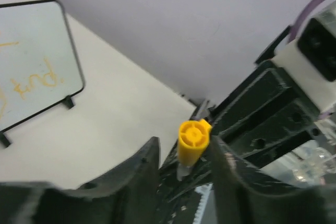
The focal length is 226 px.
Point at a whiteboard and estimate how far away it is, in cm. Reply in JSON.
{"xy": [36, 33], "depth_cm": 43.9}
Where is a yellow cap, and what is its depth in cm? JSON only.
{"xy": [193, 141], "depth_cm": 9.1}
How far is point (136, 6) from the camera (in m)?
0.750
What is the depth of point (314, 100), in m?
0.173
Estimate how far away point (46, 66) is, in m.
0.471
